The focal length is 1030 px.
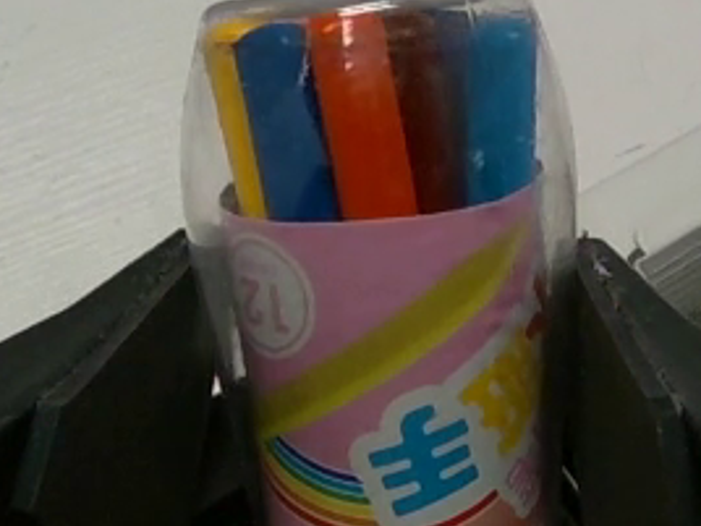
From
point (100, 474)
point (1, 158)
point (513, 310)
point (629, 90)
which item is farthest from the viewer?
point (629, 90)

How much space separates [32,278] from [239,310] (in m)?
0.199

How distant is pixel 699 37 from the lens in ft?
1.197

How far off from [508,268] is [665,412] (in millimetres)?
37

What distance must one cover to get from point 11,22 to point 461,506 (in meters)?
0.279

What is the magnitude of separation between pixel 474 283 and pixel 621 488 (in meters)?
0.027

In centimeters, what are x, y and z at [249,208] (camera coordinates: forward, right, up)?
(12.0, -1.1, 0.7)

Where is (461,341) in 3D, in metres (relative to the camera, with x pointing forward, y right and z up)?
(0.119, 0.013, -0.009)

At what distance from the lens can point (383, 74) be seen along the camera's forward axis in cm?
11.3

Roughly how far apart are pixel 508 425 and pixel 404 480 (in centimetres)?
1.4

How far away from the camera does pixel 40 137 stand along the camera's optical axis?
32.9 centimetres

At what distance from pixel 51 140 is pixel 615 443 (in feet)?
0.848

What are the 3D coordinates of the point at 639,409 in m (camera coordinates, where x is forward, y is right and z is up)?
(0.096, 0.027, -0.014)

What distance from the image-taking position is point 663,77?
355mm

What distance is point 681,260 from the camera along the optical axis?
0.646ft

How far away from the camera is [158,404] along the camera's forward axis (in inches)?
4.64

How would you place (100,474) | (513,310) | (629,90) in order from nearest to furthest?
(100,474) → (513,310) → (629,90)

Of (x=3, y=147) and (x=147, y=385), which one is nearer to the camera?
(x=147, y=385)

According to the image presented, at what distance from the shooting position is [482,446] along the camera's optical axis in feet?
0.404

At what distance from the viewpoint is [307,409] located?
123 millimetres

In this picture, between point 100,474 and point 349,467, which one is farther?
point 349,467

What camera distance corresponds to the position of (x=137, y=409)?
0.360ft
